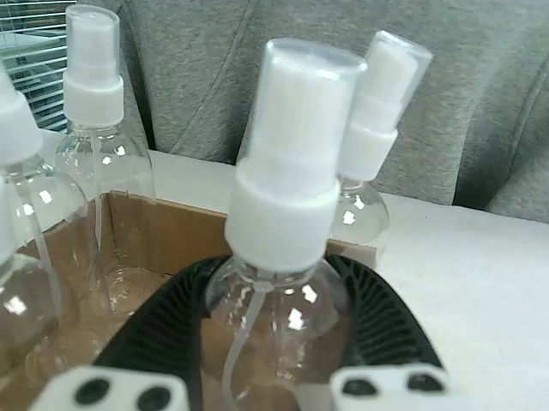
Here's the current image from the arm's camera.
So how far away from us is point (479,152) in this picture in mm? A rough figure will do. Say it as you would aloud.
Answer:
three hundred twenty-four millimetres
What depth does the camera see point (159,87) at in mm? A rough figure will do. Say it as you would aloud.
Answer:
three hundred forty-nine millimetres
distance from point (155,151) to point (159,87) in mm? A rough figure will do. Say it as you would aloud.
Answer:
seventy-six millimetres
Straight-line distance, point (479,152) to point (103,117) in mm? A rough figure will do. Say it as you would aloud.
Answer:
two hundred ninety millimetres
